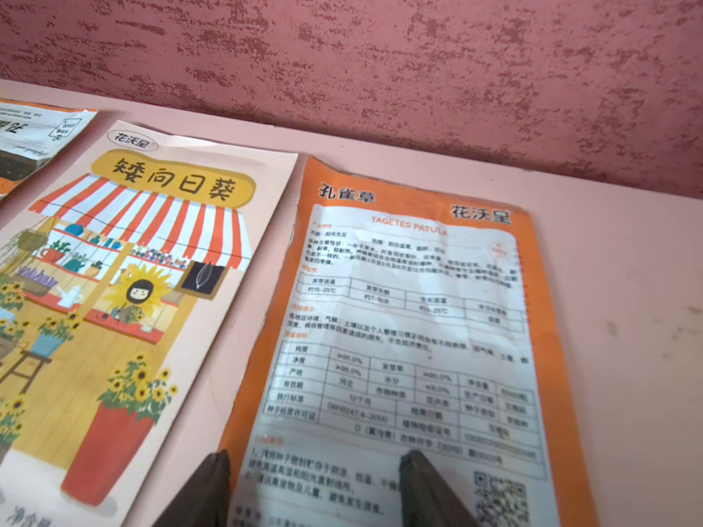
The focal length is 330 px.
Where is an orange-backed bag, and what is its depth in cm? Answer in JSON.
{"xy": [409, 350], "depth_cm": 11.9}
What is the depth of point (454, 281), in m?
0.136
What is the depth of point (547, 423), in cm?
10.7
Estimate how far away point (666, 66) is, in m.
0.247
